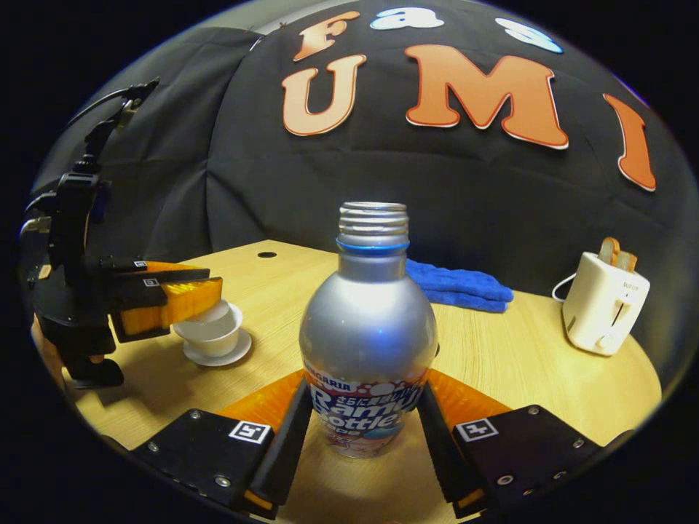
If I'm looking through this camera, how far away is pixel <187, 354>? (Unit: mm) 201 mm or so.
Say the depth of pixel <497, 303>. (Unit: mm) Depth: 355 mm.
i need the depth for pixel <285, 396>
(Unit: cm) It's roughly 10.0 cm from the lens.
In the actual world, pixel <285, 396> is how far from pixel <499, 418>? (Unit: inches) Approximately 4.1 in.
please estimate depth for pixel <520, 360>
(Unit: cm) About 22.3 cm from the camera.
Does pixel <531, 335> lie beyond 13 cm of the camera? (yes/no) yes
